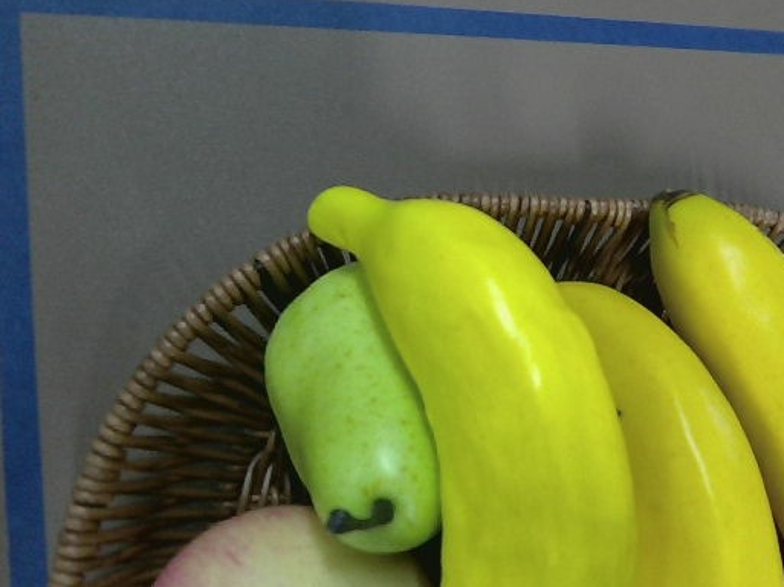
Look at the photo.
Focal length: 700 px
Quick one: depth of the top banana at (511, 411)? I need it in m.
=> Approximately 0.14 metres.
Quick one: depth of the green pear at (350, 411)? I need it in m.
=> Approximately 0.16 metres.
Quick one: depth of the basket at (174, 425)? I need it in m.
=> Approximately 0.20 metres.
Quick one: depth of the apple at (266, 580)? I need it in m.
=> Approximately 0.16 metres.
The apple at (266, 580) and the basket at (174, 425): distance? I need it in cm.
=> Approximately 6 centimetres.
